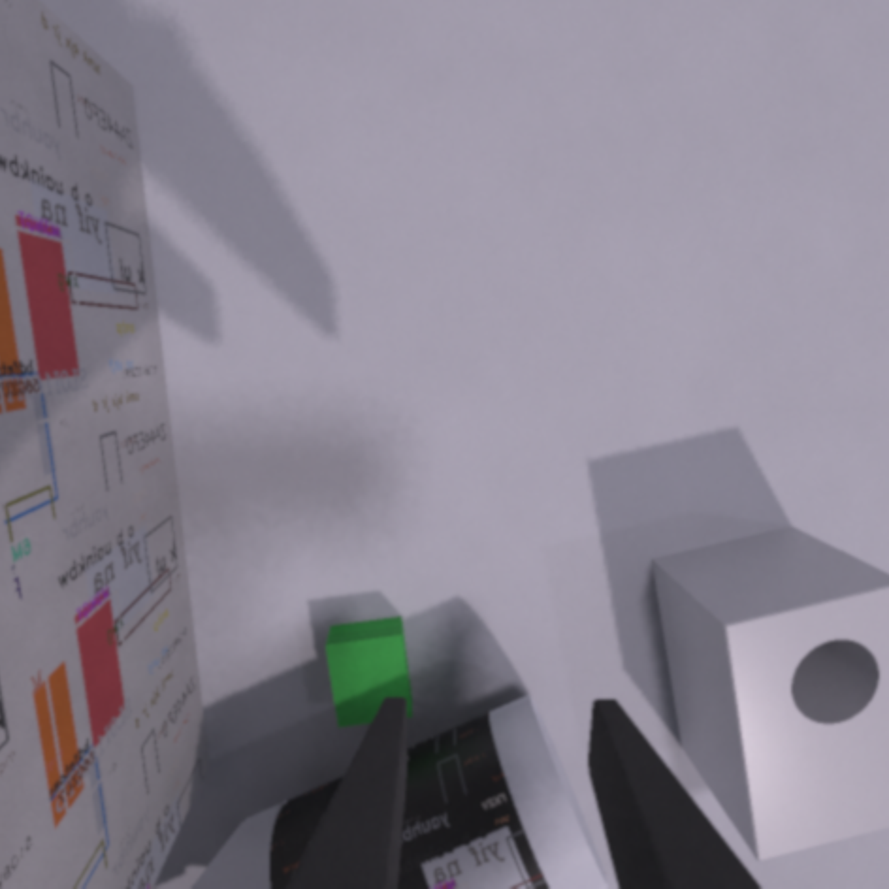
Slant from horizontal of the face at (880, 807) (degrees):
0
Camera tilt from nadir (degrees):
11
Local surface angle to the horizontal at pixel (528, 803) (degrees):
40
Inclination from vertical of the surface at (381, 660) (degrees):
90
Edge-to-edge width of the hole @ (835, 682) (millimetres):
27
